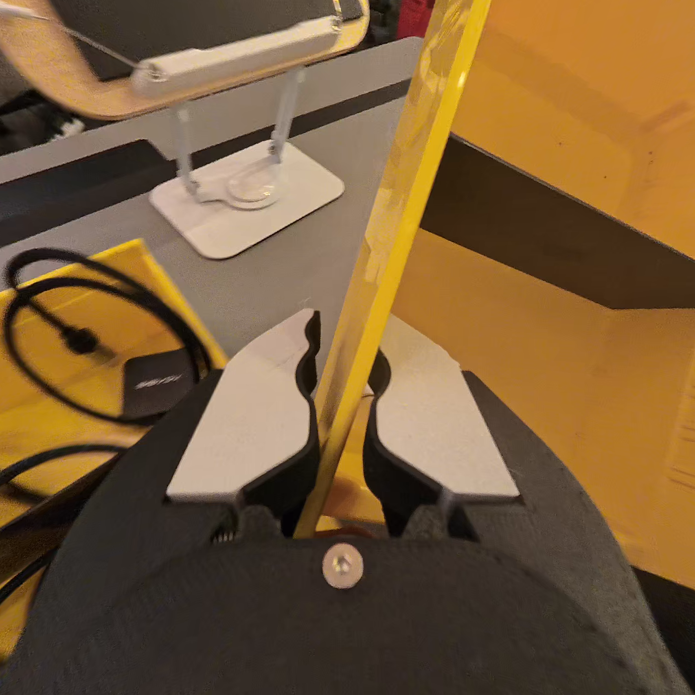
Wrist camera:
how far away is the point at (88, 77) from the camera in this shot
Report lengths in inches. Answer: 9.4
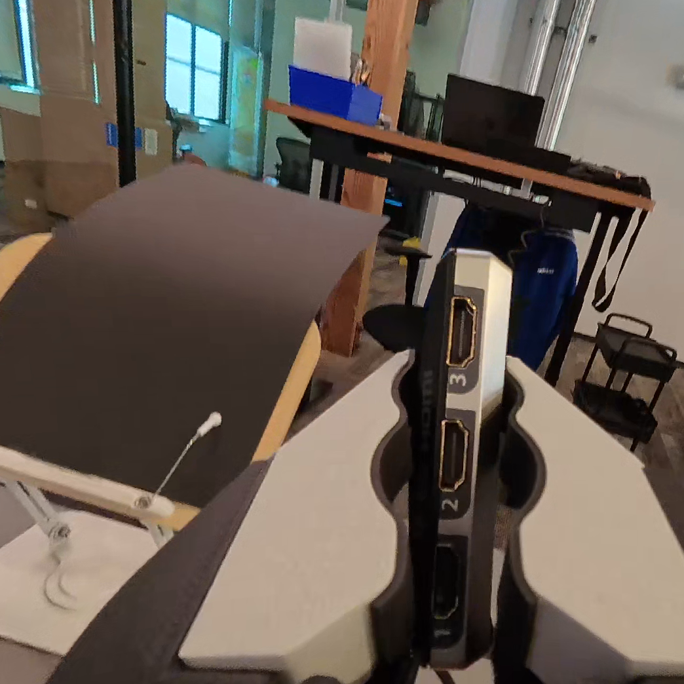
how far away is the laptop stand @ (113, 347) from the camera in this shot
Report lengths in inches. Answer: 22.1
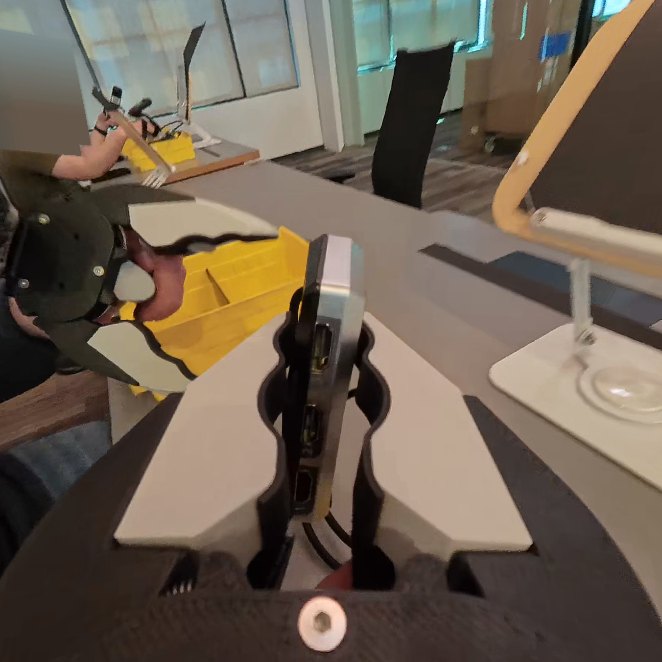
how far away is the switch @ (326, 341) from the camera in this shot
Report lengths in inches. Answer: 4.2
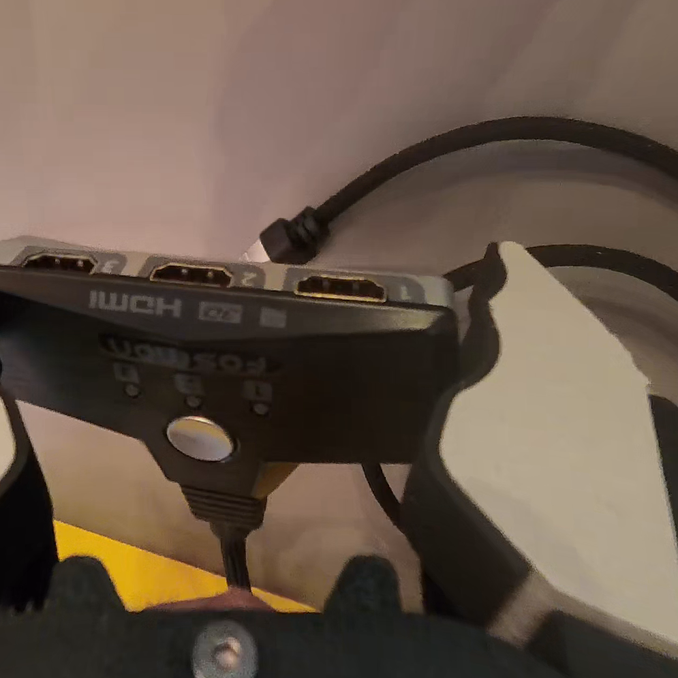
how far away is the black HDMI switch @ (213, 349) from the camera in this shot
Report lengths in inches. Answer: 3.7
